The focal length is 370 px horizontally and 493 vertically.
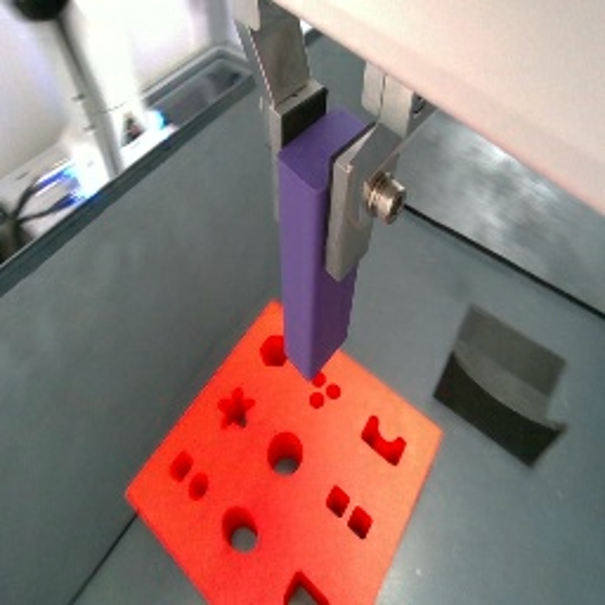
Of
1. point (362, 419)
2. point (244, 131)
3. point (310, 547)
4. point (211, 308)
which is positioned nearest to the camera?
point (310, 547)

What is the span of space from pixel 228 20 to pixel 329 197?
1.02 m

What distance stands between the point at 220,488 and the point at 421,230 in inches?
17.19

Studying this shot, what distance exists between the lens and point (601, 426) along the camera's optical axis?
43.9cm

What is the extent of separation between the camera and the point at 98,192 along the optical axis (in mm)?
392

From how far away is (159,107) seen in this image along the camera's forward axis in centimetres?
85.3

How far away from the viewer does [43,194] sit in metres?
0.61

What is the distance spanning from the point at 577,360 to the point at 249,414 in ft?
1.42

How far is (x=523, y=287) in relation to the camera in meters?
0.55

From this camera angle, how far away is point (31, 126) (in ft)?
2.34

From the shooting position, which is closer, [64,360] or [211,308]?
[64,360]

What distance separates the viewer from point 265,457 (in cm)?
37.5

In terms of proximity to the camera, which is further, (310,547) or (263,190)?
(263,190)

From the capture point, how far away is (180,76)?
90.0cm

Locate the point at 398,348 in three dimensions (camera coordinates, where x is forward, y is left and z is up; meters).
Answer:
(0.496, -0.138, -0.044)

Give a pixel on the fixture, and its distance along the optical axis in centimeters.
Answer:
(506, 379), 46.3 centimeters

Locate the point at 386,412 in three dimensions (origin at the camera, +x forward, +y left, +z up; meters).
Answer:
(0.397, -0.098, -0.086)

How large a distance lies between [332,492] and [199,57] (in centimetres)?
90.2
